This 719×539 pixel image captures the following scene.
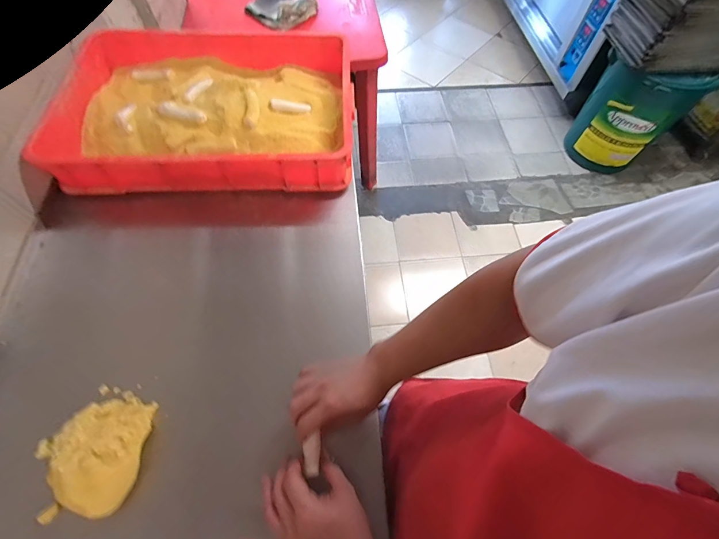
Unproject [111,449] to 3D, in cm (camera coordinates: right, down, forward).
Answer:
(-33.9, 24.6, 47.5)

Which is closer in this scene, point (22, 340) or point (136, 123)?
point (22, 340)

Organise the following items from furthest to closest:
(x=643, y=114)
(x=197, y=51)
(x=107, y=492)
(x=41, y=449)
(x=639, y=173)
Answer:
(x=639, y=173) > (x=643, y=114) > (x=197, y=51) > (x=41, y=449) > (x=107, y=492)

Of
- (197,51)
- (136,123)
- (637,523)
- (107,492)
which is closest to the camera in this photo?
(637,523)

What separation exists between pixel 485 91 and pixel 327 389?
2475mm

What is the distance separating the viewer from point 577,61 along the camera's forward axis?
1984 millimetres

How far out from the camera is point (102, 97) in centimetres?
80.1

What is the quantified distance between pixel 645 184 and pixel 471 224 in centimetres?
109.7

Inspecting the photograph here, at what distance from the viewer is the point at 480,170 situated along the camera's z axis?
1.993m

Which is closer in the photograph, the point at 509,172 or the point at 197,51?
the point at 197,51

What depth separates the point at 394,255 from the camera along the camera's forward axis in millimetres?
1652

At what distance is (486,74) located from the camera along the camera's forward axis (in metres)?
2.407

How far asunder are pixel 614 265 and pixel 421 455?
311 mm

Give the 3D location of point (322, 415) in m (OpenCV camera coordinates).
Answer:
(-0.047, 0.186, 0.442)

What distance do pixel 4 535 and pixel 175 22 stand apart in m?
1.531

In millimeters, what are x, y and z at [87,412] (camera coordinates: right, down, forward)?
(-400, 210, 510)

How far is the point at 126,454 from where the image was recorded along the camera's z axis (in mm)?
483

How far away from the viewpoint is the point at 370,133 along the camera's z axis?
1624 mm

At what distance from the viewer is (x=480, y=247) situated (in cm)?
168.4

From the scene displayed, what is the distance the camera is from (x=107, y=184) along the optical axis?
2.283 feet

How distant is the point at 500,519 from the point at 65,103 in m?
1.019

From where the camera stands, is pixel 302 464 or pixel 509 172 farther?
pixel 509 172

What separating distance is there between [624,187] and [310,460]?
2.264 metres
